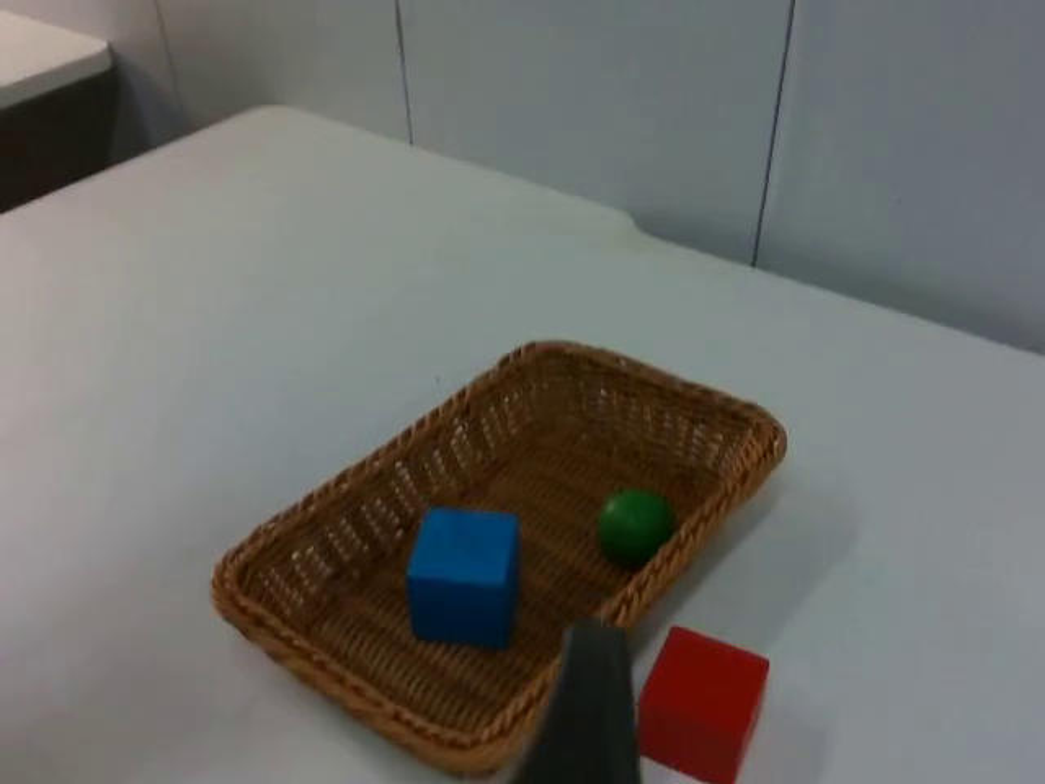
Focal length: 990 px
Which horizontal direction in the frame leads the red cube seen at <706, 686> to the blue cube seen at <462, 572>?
Left
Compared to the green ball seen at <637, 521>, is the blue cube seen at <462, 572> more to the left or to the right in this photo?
Left
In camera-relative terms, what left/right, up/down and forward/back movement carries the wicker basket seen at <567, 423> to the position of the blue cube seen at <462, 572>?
Left 6.0 centimetres, down 7.4 centimetres, back 16.9 centimetres
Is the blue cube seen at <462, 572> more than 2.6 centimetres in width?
Yes
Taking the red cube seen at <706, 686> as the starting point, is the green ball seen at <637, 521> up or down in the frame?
Up
